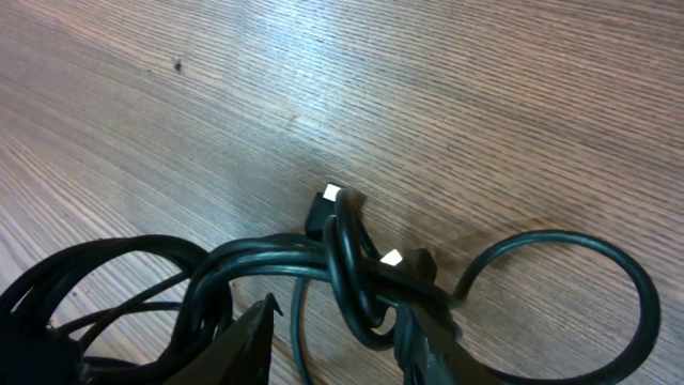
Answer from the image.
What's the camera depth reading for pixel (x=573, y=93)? about 155 millimeters
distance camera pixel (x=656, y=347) about 147 millimeters
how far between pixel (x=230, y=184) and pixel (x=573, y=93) about 201 millimeters
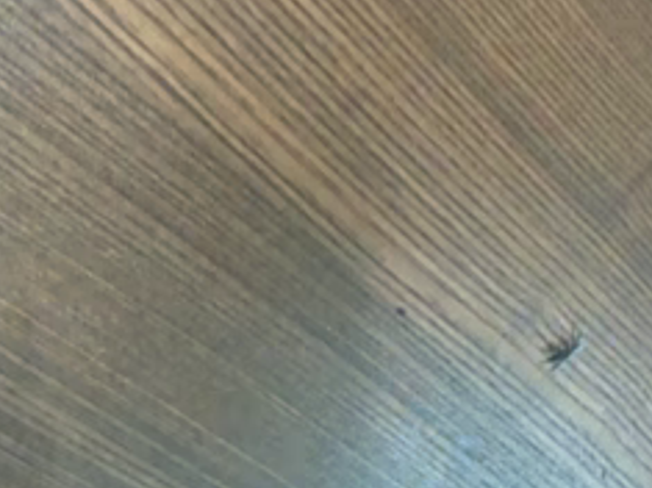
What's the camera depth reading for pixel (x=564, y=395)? about 246 millimeters
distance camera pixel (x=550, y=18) about 216 millimeters
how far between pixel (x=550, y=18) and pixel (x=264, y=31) about 73 millimeters
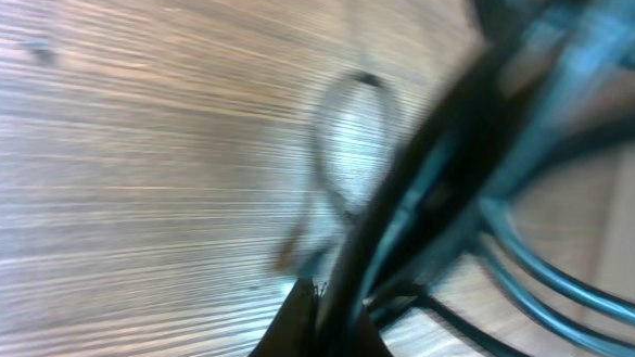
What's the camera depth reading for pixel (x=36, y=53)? about 158 millimeters
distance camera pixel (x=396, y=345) about 356 millimeters
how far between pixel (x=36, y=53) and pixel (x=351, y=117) about 188 millimeters
